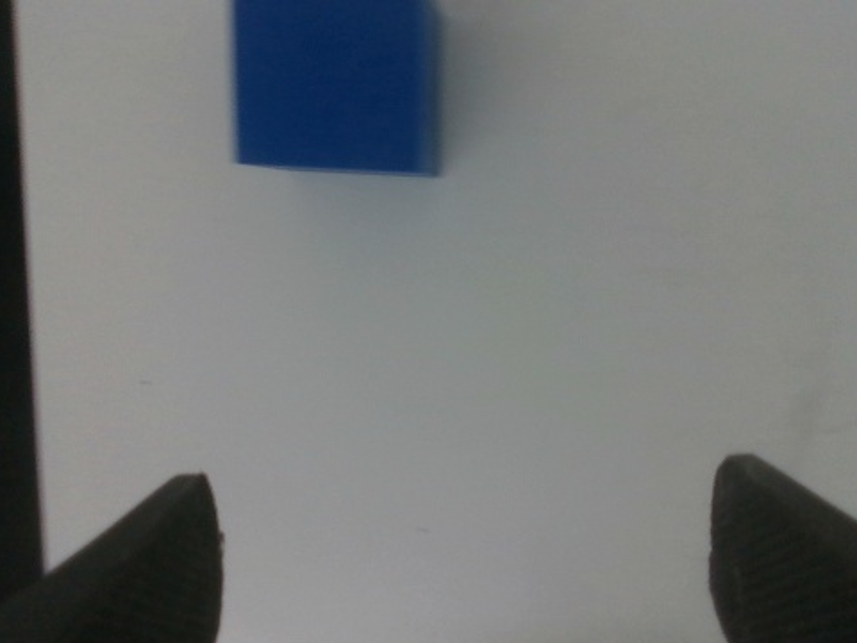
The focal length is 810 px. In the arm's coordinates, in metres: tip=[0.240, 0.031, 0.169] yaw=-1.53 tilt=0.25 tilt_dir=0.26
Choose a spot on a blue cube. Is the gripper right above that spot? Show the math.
Blue cube: at (336, 56)
Spot straight below the gripper: (485, 359)
Error right in the image ≈ -0.035 m
Error up in the image ≈ 0.089 m
Image right, in the arm's axes = (cos(yaw), sin(yaw)) = (cos(-1.53), sin(-1.53)) = (0.041, -0.999)
Image up, in the arm's axes = (-sin(yaw), cos(yaw)) = (0.999, 0.041)
Move = error right × image right + error up × image up = -0.035 × (0.041, -0.999) + 0.089 × (0.999, 0.041) = (0.087, 0.039) m
Goal = tip + move = (0.240, 0.031) + (0.087, 0.039) = (0.327, 0.070) m
Distance to move = √(0.087² + 0.039²) = 0.095 m
Lined up (within 0.02 m)? 0.095 ≥ 0.02, so no
